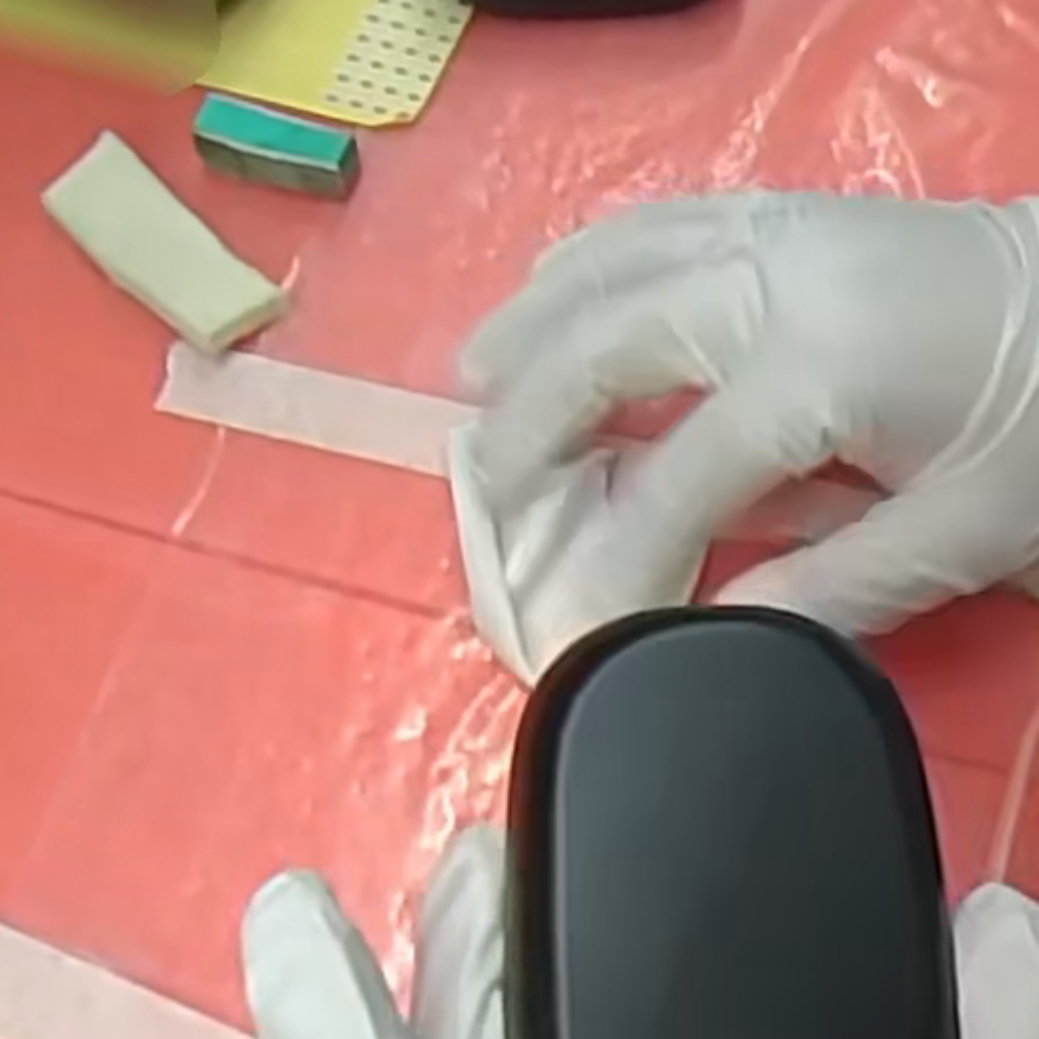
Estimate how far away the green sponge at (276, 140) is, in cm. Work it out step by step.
Edge pixels: (192, 125), (359, 172)
Actual size ≈ 4.4 cm
Size in the image = √((359 − 192)² + (172 − 125)²) = 173 px
Focal length ≈ 1450 px
Distance from the camera = focal length × actual size ÷ size in the image = 1450 × 4.4 ÷ 173 = 36.9 cm
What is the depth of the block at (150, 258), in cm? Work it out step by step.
Edge pixels: (70, 165), (255, 336)
Actual size ≈ 6.2 cm
Size in the image = √((255 − 70)² + (336 − 165)²) = 252 px
Distance from the camera = focal length × actual size ÷ size in the image = 1450 × 6.2 ÷ 252 = 35.7 cm
